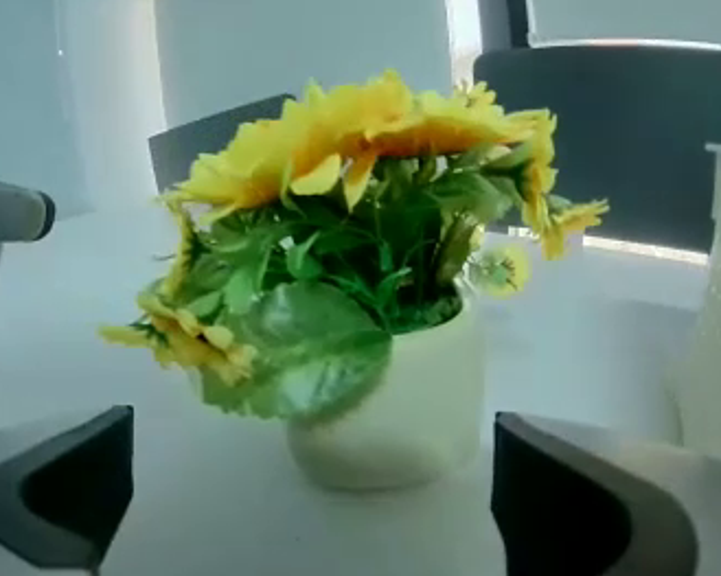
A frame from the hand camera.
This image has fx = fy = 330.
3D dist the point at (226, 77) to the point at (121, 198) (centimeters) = 70.6
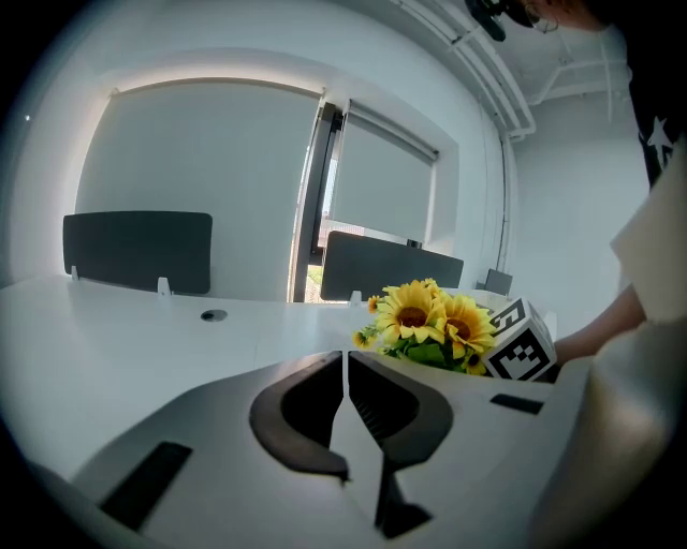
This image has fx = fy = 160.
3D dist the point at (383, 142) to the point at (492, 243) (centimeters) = 126.1
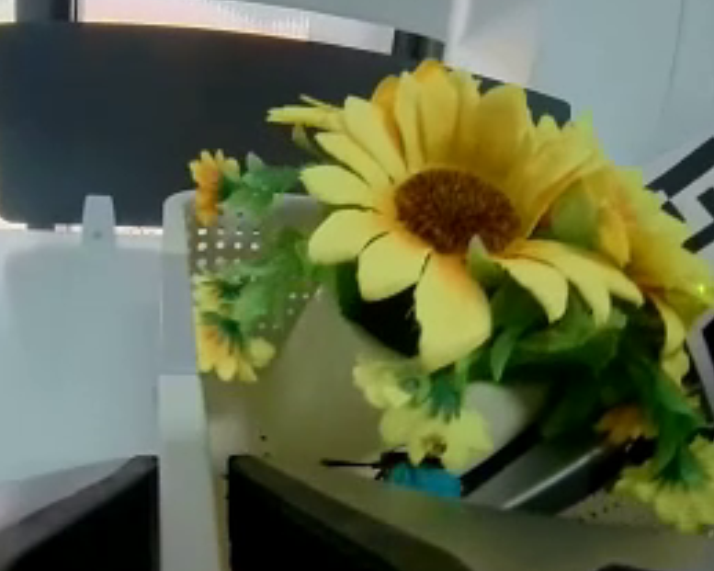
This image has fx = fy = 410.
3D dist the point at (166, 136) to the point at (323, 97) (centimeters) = 18.6
